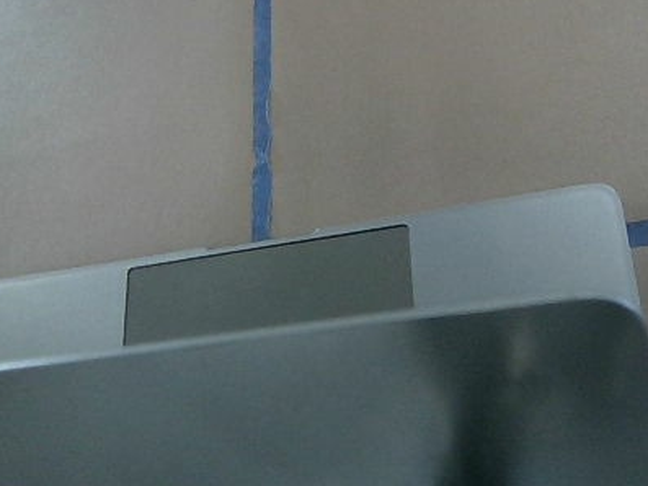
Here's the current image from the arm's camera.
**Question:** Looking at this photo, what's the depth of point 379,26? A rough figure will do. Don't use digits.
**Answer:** thirty-six centimetres

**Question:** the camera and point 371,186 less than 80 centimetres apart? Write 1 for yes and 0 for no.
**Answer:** 1

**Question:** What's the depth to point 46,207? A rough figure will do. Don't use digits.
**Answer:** forty-one centimetres

